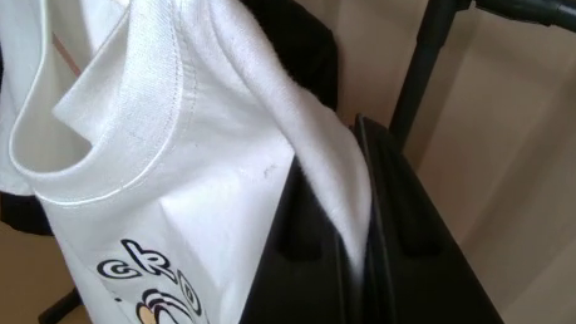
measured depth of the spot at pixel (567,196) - 0.533 m.
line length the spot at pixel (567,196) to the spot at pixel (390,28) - 0.345 m.
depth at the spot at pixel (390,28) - 0.588 m.
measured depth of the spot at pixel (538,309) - 0.659 m.
